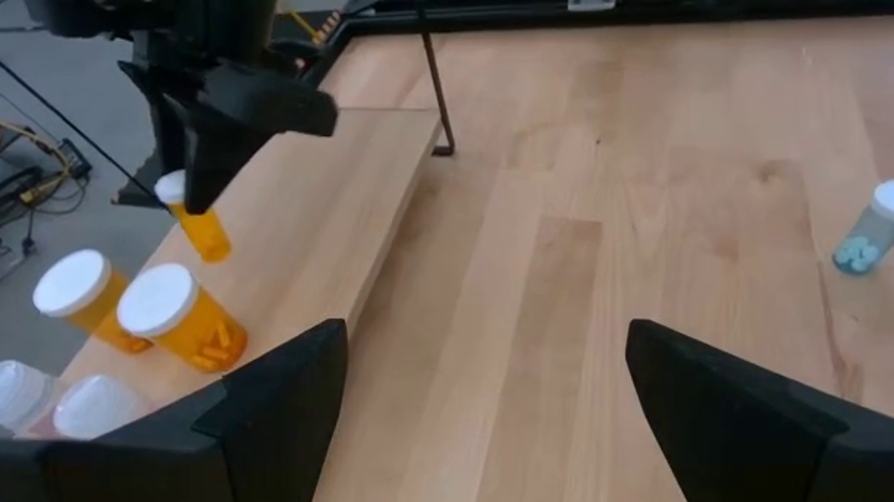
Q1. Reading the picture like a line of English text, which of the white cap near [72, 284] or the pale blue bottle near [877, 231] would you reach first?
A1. the white cap

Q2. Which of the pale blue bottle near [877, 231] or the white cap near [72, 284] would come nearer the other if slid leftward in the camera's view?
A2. the pale blue bottle

